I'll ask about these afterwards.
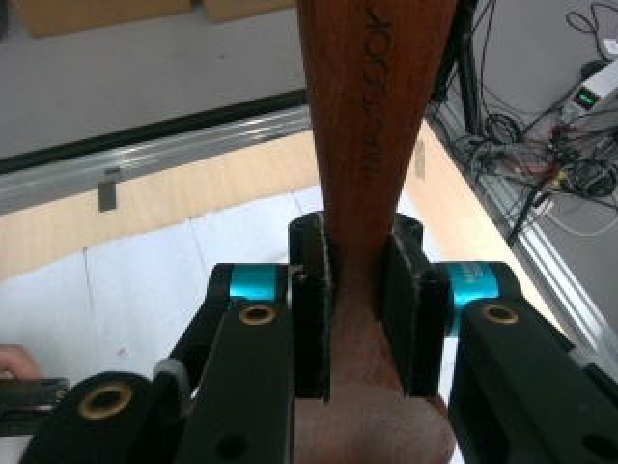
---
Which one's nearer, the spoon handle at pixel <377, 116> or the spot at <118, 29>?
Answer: The spoon handle at pixel <377, 116>
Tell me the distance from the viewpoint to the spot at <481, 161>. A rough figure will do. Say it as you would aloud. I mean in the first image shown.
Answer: One hundred thirty-two centimetres
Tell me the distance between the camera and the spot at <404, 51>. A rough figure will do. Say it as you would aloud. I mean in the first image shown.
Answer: Seven centimetres
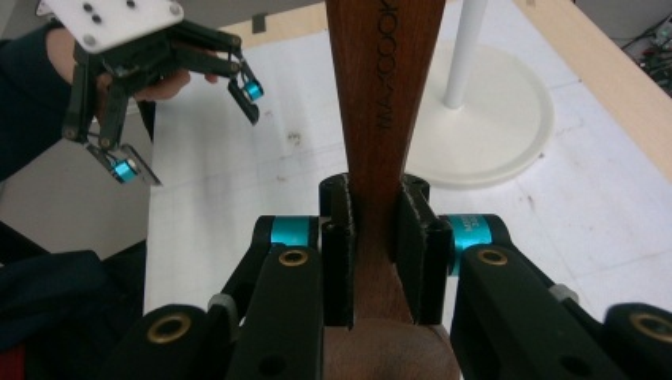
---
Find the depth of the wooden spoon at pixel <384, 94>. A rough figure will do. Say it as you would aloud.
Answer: Seven centimetres
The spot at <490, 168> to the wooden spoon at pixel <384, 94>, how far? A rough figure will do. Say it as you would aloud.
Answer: Thirty centimetres
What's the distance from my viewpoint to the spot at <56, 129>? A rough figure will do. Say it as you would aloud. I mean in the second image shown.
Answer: Thirty-six centimetres
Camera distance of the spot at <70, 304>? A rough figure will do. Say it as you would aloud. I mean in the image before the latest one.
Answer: Forty-four centimetres
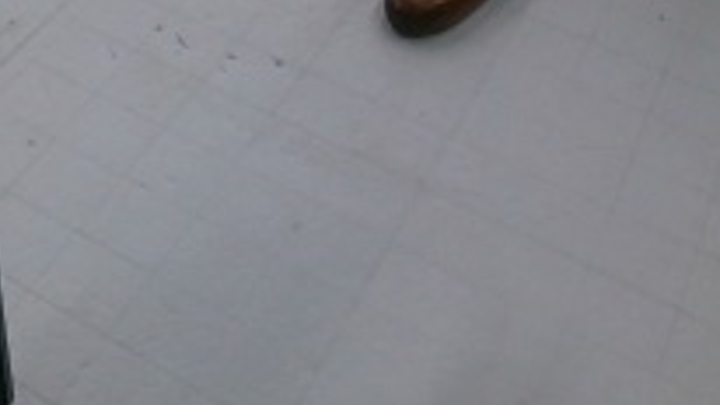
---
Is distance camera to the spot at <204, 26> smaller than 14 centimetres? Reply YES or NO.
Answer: NO
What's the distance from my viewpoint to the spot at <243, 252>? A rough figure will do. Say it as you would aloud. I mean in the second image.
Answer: Thirty-three centimetres
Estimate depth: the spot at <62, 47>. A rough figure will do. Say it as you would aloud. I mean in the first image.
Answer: One hundred fifty-five centimetres
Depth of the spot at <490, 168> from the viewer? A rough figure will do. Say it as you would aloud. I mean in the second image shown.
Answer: Thirty-four centimetres
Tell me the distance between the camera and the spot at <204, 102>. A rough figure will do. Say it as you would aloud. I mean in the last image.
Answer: Twenty-two centimetres
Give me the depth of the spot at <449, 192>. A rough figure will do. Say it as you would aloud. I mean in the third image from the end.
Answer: Fifty-four centimetres
